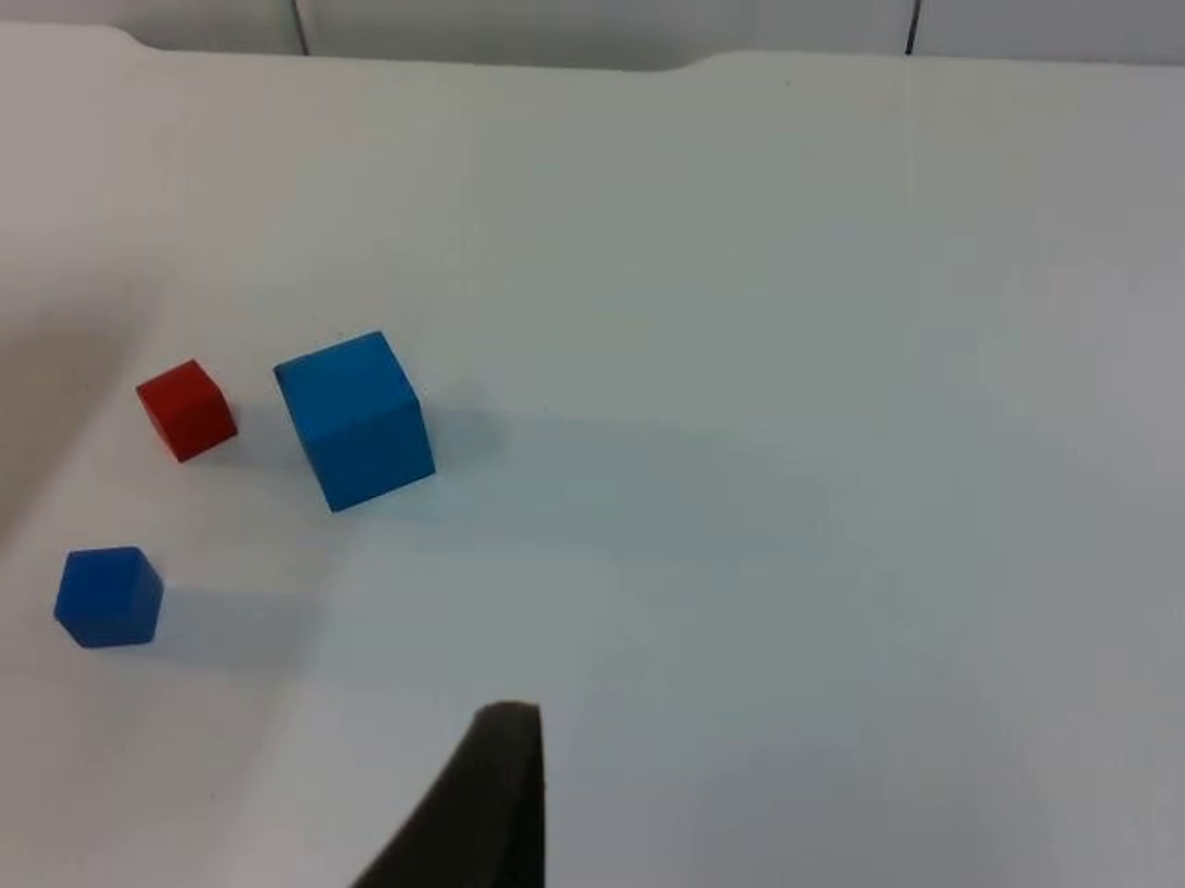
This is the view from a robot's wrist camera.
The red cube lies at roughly 50.0cm from the camera.
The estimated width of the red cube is 3.2cm.
